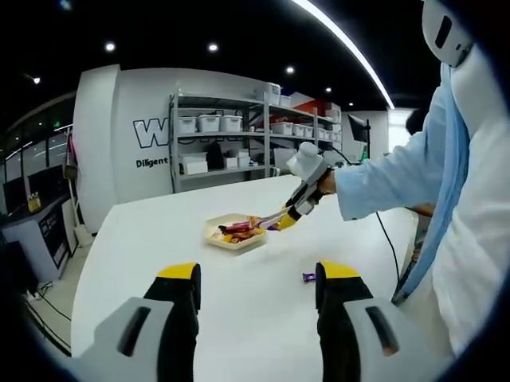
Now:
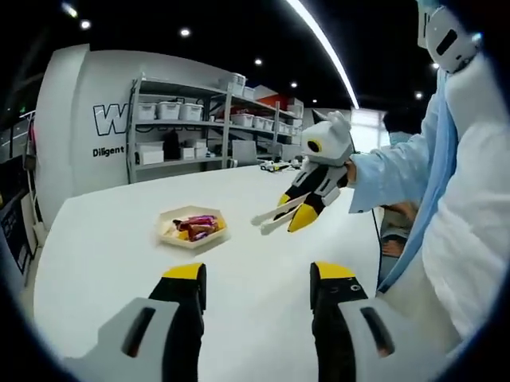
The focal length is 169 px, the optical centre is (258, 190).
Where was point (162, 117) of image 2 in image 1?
[203, 129]
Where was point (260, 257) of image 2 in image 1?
[292, 258]
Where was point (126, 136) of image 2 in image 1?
[169, 148]
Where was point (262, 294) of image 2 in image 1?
[290, 288]
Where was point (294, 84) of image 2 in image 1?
[329, 89]
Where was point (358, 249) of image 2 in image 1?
[384, 254]
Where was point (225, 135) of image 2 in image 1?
[266, 144]
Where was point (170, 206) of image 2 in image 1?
[215, 213]
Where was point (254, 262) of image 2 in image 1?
[287, 262]
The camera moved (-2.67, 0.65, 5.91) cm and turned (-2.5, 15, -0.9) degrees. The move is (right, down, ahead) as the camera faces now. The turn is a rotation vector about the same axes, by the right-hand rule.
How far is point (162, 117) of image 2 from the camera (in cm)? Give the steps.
Match in image 1: (203, 129)
Lens distortion: too large to triangulate
Depth by eye ≈ 177.1 cm
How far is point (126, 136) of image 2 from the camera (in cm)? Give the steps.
Match in image 1: (169, 148)
Lens distortion: too large to triangulate
Depth by eye ≈ 184.9 cm
